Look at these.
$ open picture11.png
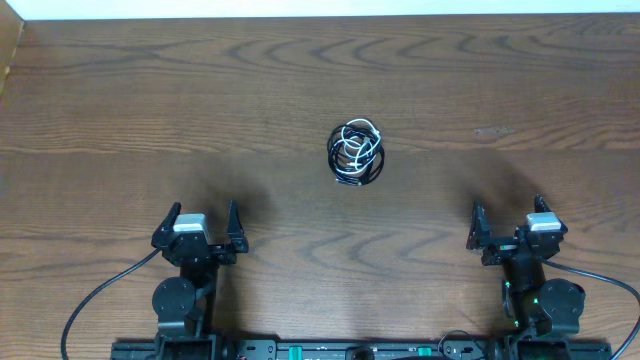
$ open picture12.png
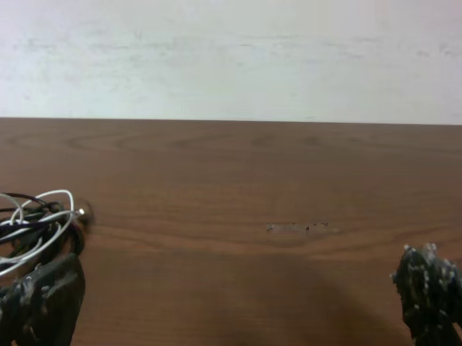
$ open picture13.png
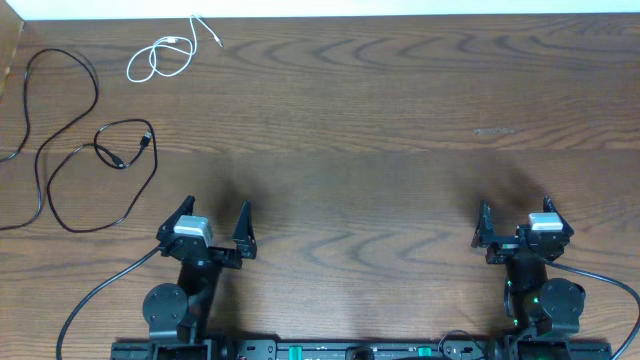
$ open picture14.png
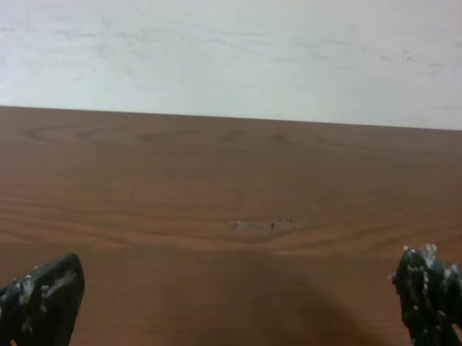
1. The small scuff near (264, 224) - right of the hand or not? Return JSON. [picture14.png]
{"estimate": true}
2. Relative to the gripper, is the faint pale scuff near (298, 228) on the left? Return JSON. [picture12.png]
{"estimate": false}
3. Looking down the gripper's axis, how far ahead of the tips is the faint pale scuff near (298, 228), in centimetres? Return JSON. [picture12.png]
{"estimate_cm": 22.1}
